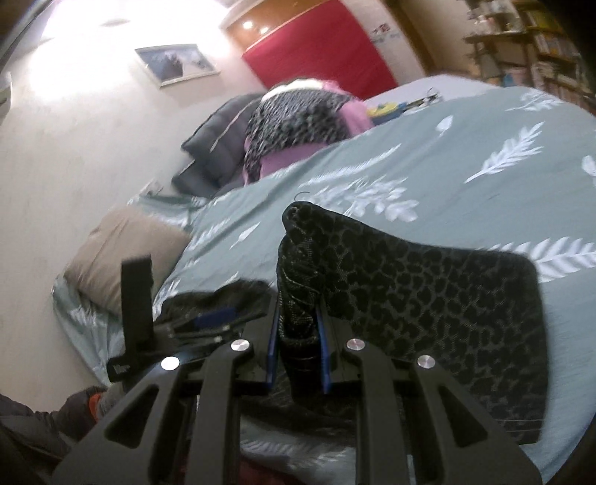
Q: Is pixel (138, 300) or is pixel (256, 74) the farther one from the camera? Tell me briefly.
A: Pixel (256, 74), I'd say.
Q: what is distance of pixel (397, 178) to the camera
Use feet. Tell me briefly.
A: The depth is 1.5 ft.
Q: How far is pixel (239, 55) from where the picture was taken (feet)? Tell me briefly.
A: Roughly 8.8 ft from the viewpoint.
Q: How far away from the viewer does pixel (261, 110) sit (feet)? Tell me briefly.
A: 4.5 ft.
